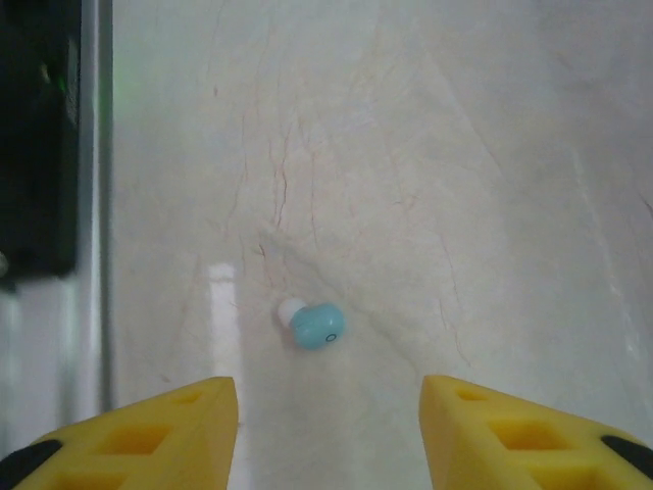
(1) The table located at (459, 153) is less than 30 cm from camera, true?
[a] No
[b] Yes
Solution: [b]
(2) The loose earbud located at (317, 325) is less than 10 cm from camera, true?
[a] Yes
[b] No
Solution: [b]
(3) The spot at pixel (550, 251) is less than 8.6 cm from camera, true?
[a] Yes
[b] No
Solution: [b]
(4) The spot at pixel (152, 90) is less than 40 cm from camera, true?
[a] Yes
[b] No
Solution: [a]
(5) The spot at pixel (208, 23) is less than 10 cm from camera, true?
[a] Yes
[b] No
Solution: [b]
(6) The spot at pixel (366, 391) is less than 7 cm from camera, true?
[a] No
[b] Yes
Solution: [a]
